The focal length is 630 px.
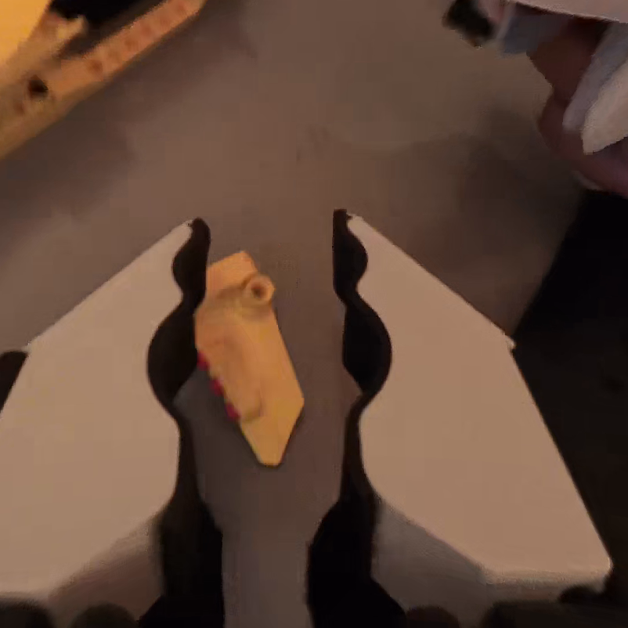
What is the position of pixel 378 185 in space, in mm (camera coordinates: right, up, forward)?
(23, 48, 228)

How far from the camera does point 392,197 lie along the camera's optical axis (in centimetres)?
23.0

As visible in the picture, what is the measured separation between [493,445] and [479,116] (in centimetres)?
21.5

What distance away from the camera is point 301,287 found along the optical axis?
20.1 centimetres

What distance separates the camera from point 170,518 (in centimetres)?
7.1

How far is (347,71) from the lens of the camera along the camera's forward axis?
0.783 feet

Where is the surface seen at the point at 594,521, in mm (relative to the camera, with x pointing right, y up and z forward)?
(31, -22, 73)

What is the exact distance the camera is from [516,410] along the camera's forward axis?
0.284 feet

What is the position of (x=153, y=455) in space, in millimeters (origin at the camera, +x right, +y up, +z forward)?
(-20, -17, 77)

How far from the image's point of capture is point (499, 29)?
0.17m

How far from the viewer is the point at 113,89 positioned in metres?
0.19

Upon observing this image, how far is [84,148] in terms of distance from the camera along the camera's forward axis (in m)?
0.18

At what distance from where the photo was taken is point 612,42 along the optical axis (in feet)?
0.46
